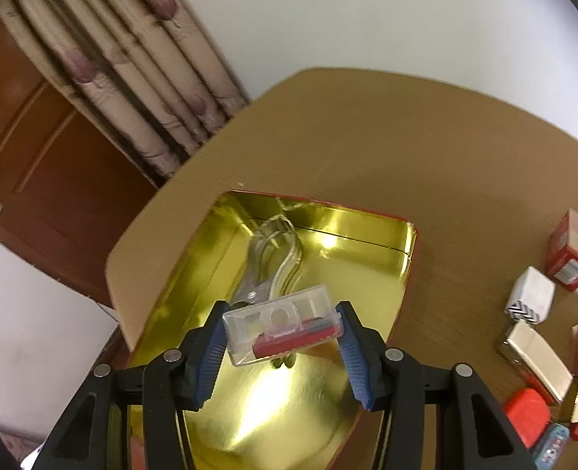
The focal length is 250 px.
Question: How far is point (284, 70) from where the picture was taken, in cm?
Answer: approx. 55.4 cm

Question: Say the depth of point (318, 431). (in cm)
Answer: approx. 14.3 cm

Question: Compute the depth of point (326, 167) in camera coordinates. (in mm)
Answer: approx. 276 mm

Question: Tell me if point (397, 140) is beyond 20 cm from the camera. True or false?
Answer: true

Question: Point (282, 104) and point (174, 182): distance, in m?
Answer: approx. 0.234 m

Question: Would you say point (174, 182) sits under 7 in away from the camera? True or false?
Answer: false

